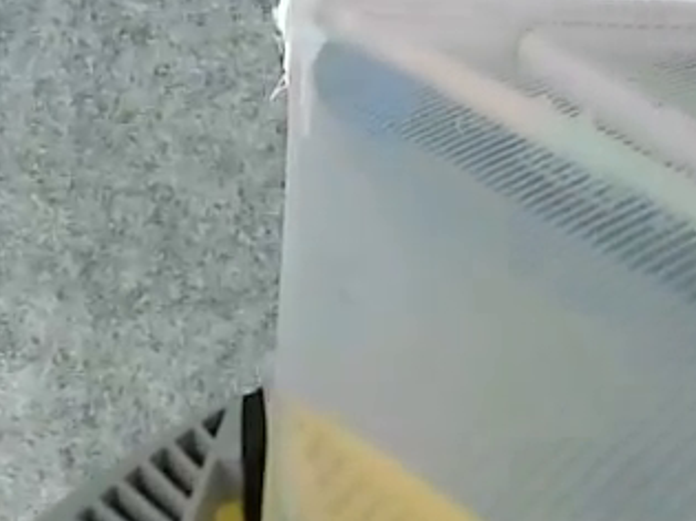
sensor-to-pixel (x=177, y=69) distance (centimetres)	25
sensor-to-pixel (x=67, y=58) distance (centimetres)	25
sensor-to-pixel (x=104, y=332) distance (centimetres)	26
